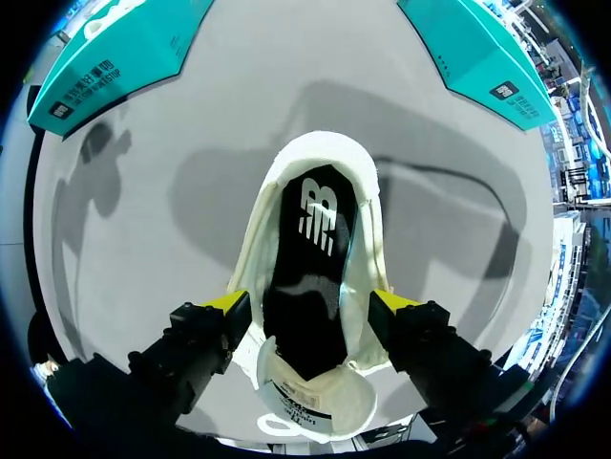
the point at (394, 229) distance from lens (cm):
21.1
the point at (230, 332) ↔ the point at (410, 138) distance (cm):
26.1
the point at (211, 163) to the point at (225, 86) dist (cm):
10.2
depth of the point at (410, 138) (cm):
21.5
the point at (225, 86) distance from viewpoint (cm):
19.1
